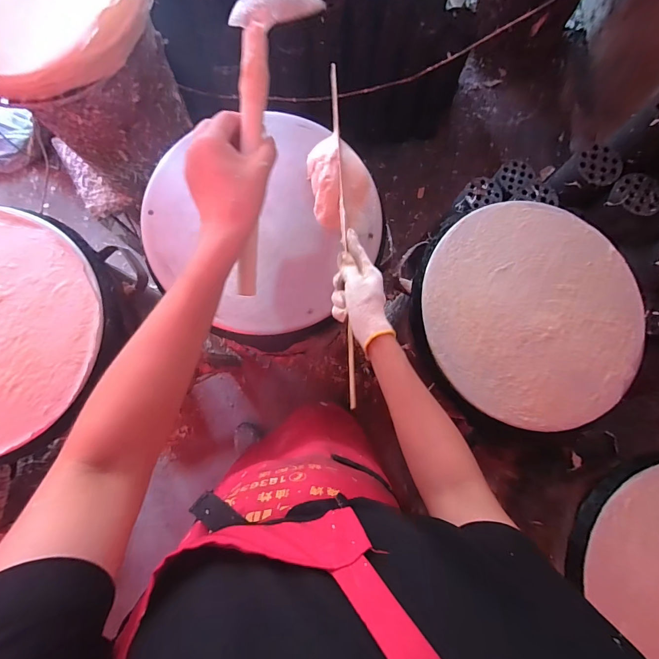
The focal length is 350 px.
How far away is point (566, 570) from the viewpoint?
0.548 metres

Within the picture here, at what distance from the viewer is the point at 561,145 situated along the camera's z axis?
5.043 ft

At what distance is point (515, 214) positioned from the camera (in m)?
0.602

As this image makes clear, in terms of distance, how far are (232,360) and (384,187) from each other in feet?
3.017

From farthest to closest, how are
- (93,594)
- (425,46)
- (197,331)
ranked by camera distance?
(425,46) > (197,331) > (93,594)

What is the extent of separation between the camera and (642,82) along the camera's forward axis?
4.168ft

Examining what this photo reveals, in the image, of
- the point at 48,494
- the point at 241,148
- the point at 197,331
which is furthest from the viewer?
the point at 241,148

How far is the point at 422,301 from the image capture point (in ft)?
1.848

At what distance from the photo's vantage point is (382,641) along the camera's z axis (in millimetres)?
196

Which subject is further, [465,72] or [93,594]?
[465,72]

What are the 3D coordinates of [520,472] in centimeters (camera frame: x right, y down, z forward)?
(43.3, 32.3, 78.7)

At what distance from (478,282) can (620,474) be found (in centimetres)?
39.4

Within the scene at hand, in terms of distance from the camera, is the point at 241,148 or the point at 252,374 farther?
the point at 252,374

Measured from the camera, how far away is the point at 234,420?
4.345 feet

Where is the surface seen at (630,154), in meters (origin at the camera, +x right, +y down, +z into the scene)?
(0.637, -0.370, 0.741)

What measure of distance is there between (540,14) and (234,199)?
1.797 metres

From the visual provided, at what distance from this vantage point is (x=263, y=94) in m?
0.345

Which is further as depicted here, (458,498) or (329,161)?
(329,161)

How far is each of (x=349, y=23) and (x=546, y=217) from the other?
2.600 feet

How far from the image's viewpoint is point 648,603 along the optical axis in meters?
0.519

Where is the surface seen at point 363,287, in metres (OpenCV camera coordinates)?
(0.045, -0.054, 0.466)

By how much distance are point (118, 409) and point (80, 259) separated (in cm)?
38.8

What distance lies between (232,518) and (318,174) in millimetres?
494
